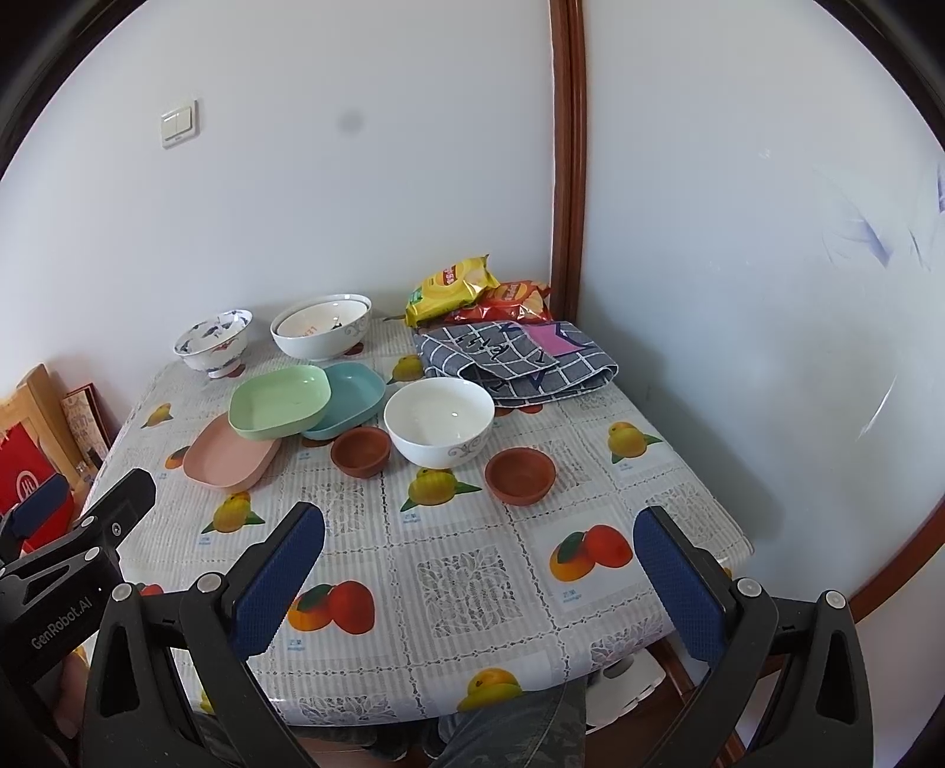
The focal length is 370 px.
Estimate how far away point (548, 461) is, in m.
0.370
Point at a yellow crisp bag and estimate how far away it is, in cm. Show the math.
Location: (458, 286)
Edges: (406, 307), (488, 272)
Size in pixels = sqrt((488 - 406)**2 + (307 - 272)**2) = 89 px
Physical size ~ 16.3 cm
Depth = focal length * physical size / size in pixels = 370 * 16.3 / 89 = 67.8 cm
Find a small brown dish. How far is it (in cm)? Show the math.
Location: (520, 475)
Edges: (485, 476), (556, 476)
Size in pixels = 556 - 485 = 71 px
Physical size ~ 7.1 cm
Depth = focal length * physical size / size in pixels = 370 * 7.1 / 71 = 37.0 cm
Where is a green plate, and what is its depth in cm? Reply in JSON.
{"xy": [280, 403], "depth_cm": 45.1}
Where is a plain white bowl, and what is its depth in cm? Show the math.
Location: (437, 422)
Edges: (385, 423), (492, 423)
Size in pixels = 492 - 385 = 107 px
Physical size ~ 11.7 cm
Depth = focal length * physical size / size in pixels = 370 * 11.7 / 107 = 40.5 cm
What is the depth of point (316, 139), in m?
0.508
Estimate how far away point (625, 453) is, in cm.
41.9
